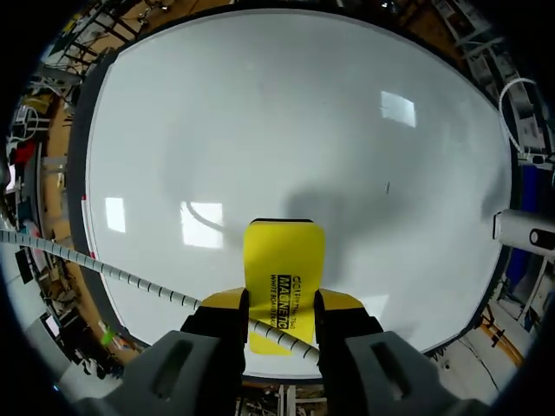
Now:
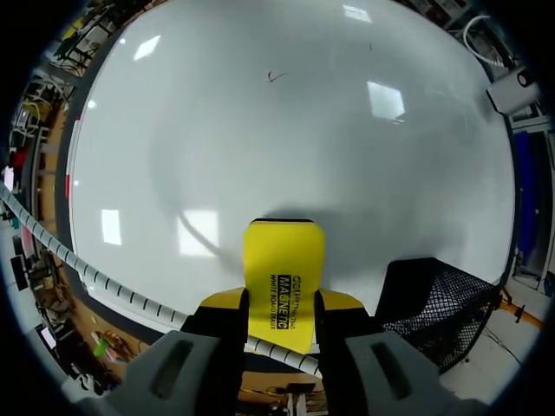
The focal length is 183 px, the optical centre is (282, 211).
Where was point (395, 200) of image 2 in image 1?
hidden
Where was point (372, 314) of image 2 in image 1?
hidden
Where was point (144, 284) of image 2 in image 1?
hidden
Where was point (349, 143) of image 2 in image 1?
hidden
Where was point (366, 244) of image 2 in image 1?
hidden
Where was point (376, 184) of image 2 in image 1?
hidden
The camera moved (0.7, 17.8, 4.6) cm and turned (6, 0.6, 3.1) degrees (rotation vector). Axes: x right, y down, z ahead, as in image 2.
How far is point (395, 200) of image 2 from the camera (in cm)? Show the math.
Match in image 1: hidden, so can't triangulate
Depth by eye ≈ 14.2 cm
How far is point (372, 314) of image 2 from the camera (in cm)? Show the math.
Match in image 1: hidden, so can't triangulate
Depth by eye ≈ 15.1 cm
